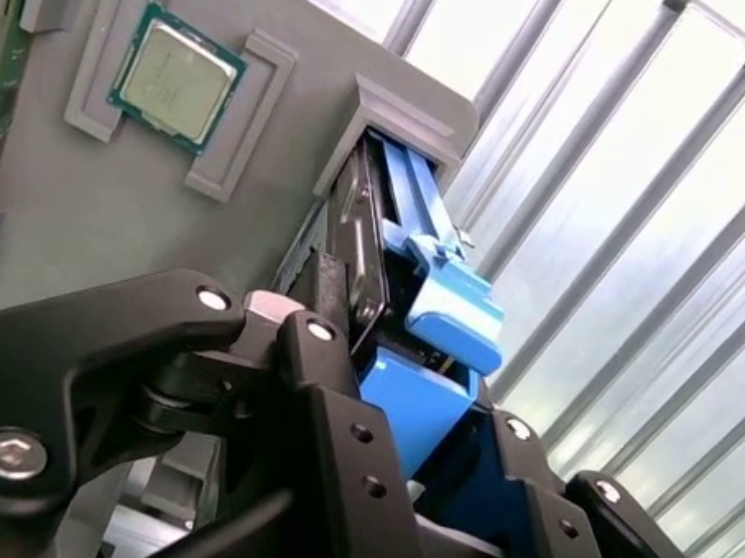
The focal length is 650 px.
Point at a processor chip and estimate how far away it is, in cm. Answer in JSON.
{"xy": [178, 79], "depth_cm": 22.4}
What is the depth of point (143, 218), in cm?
26.4
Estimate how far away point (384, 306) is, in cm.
12.6
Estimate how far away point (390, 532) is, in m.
0.074
